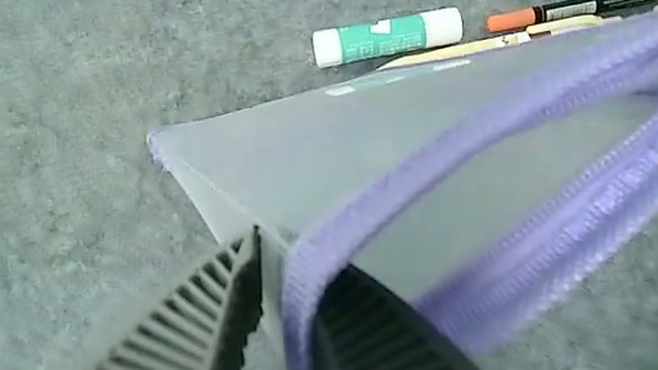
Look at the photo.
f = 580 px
(1) Tell me the width of the green-and-white glue stick at <438, 27> in the real world. Give it in cm.
Solution: 2.0
(2) How long is the green-and-white glue stick at <438, 27> in actual size in cm?
Solution: 8.2
(3) Can you tell how far the green-and-white glue stick at <438, 27> is from the camera in cm?
Solution: 31.9
